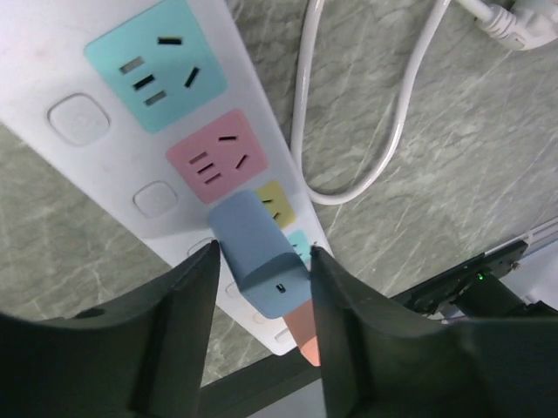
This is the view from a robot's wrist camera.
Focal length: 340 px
How far is the blue plug at pixel column 254, row 245 from where the picture was taken? I need it in inches.
=> 5 inches
How far is the surface at column 268, row 51 from where the picture was taken? I need it in inches.
=> 6 inches
How far is the strip at pixel column 113, row 166 from where the picture was taken? I need it in inches.
=> 5 inches
How far is the surface at column 470, row 160 from where the picture was taken? I need it in inches.
=> 11 inches
How far is the surface at column 55, row 64 from where the picture was taken? I need it in inches.
=> 4 inches
